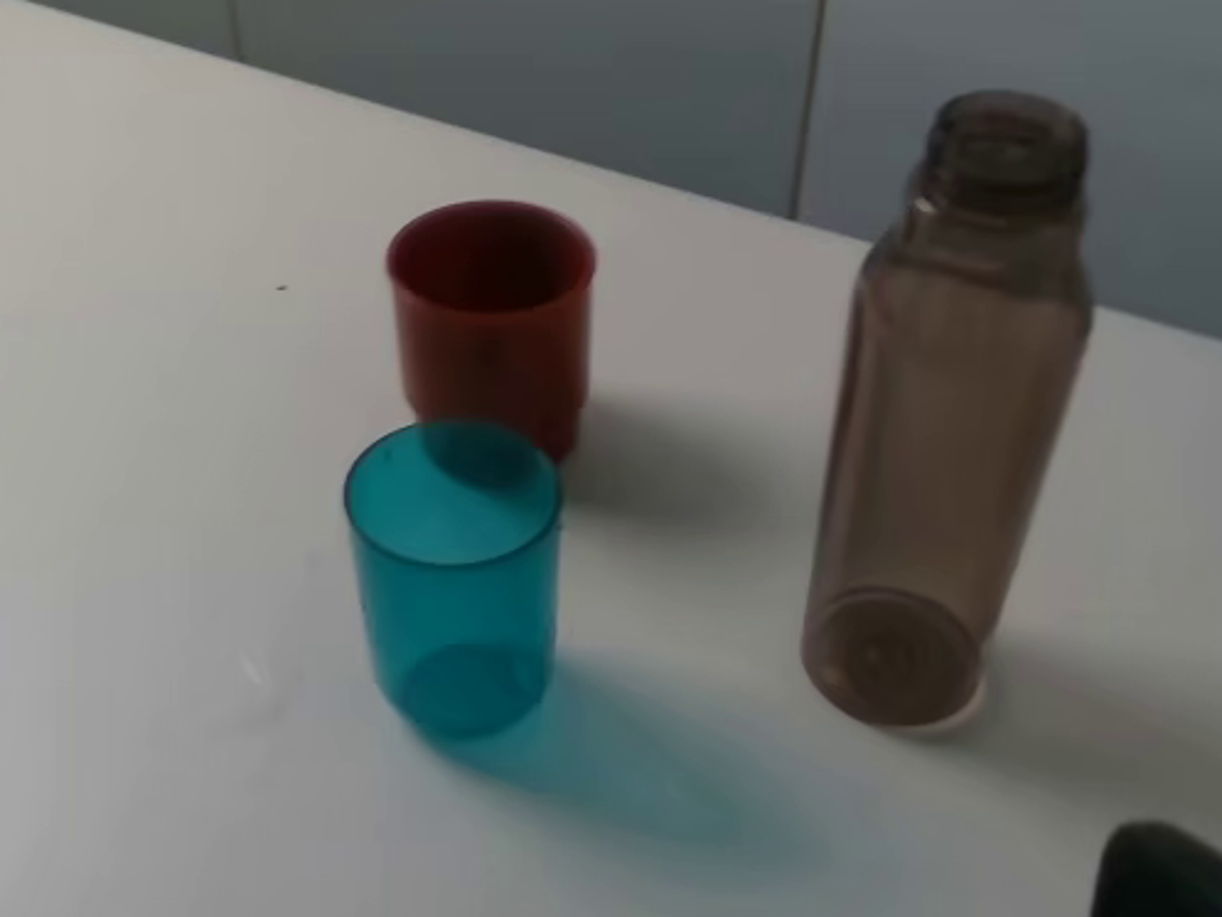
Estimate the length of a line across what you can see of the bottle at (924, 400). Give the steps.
True size ~ 5.2 cm
Edges: (844, 375), (1053, 441)
Apparent size = sqrt((1053 - 844)**2 + (441 - 375)**2) = 219 px
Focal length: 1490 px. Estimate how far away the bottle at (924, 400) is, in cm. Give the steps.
Distance from the camera = focal length * true size / apparent size = 1490 * 5.2 / 219 = 35.4 cm
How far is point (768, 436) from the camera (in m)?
0.551
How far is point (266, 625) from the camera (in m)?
0.482
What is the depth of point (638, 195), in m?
0.663
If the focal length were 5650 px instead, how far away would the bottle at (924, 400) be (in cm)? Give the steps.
Distance from the camera = focal length * true size / apparent size = 5650 * 5.2 / 219 = 134.2 cm
